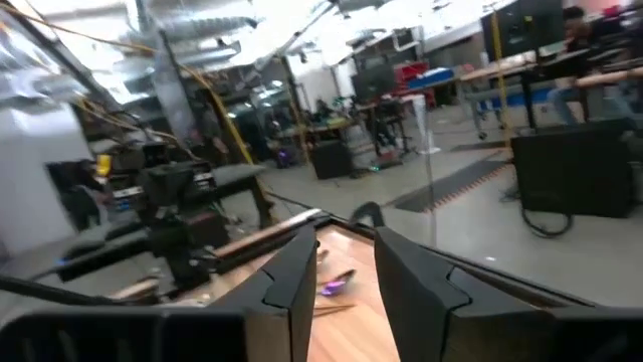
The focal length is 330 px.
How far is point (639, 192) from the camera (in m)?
2.084
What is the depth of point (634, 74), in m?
1.978
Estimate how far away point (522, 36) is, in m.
2.499
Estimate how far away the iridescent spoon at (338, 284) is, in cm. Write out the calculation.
Real span ≈ 6.2 cm
Opposite edges: (321, 294), (354, 276)
Span in pixels = √((354 - 321)² + (294 - 276)²) = 38 px
Distance from the camera = focal length × real span / span in pixels = 330 × 6.2 / 38 = 53.8 cm
